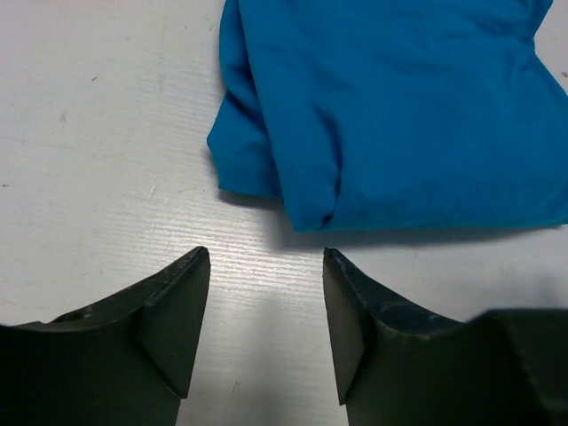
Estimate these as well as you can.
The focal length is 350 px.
pixel (x=119, y=271) camera distance:
19.4cm
pixel (x=324, y=183) depth value:
17.6cm
camera range to pixel (x=142, y=30):
24.3cm
more remote of pixel (x=122, y=16) and pixel (x=314, y=130):
Pixel (x=122, y=16)
camera-to-pixel (x=247, y=390) distance:
18.7cm
lens-to-pixel (x=445, y=219) distance:
20.0cm
point-to-point distance pixel (x=119, y=271)–pixel (x=445, y=219):
18.7cm
